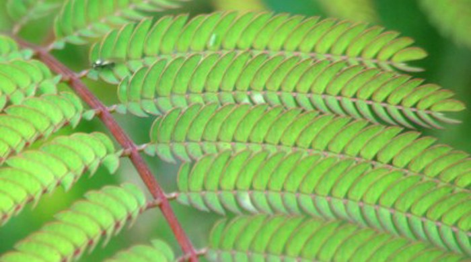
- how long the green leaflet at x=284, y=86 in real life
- ~0.100 meters
